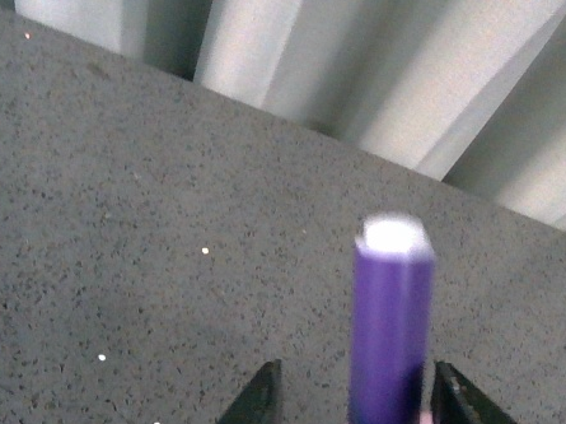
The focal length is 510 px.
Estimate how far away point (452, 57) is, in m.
0.312
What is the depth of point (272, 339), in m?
0.236
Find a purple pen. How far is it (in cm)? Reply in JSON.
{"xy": [396, 260], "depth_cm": 8.7}
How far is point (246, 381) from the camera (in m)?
0.217
